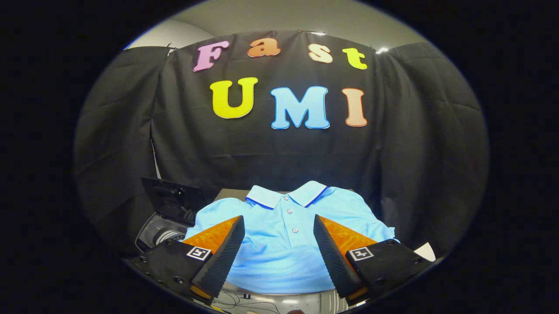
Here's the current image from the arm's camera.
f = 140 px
[INFO] distant one of point (405, 142), the folded blue polo shirt @ (283, 244): Point (405, 142).
[INFO] greater camera distance (point (184, 88), point (215, 208)): Point (184, 88).
[INFO] point (400, 127) depth value: 57 centimetres.
